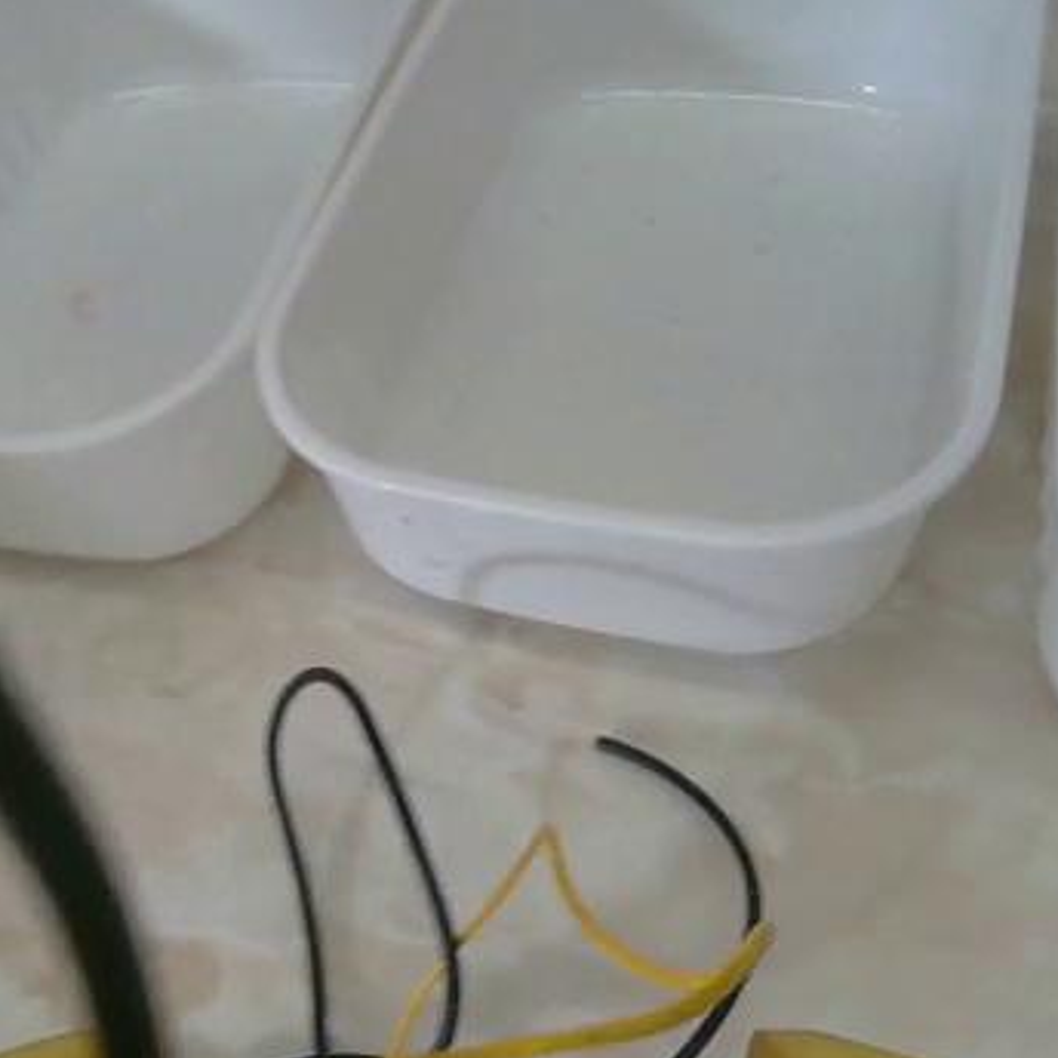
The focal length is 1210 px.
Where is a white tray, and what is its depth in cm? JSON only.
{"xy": [635, 339], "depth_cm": 35.0}
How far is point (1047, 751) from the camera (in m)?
0.268
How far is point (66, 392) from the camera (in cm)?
37.6
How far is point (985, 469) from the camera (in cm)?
31.1
